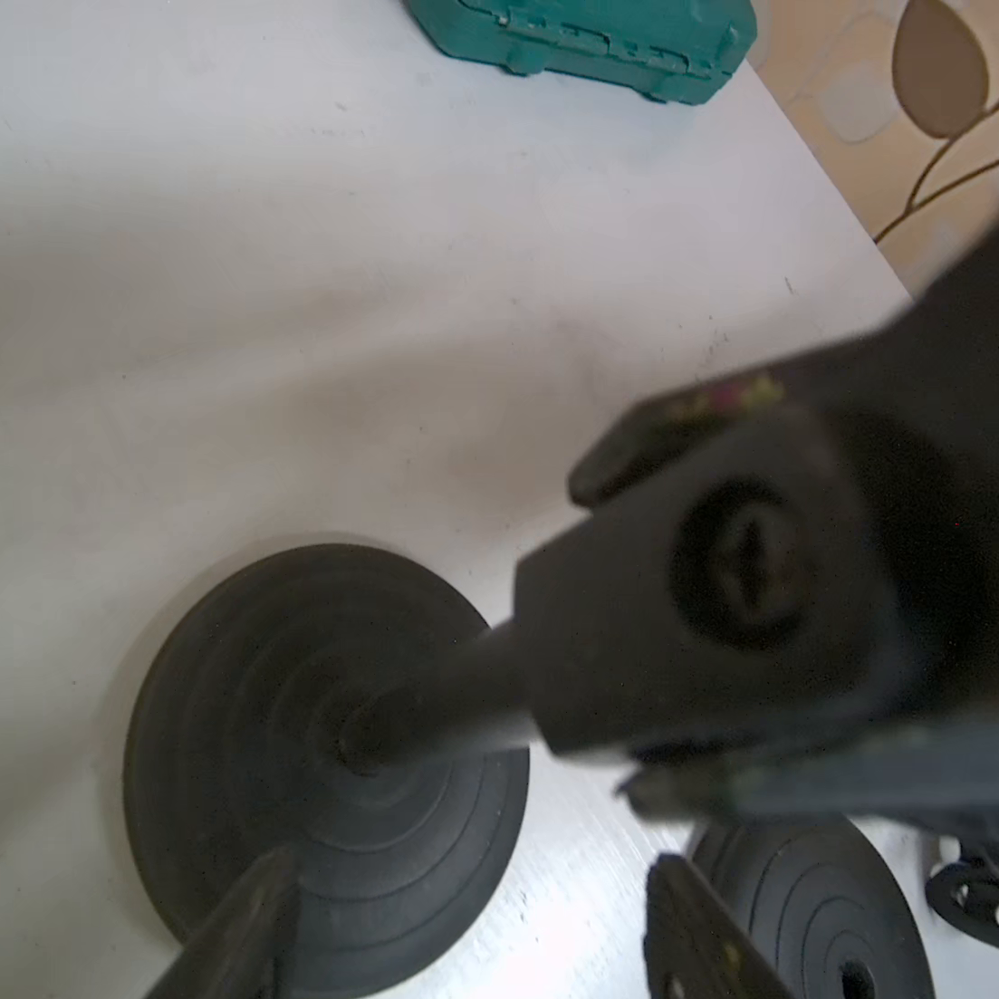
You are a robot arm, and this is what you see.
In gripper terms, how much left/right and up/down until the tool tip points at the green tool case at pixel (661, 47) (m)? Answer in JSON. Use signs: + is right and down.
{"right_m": 0.113, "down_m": -0.174}
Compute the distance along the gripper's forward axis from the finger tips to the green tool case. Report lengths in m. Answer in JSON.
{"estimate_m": 0.392}
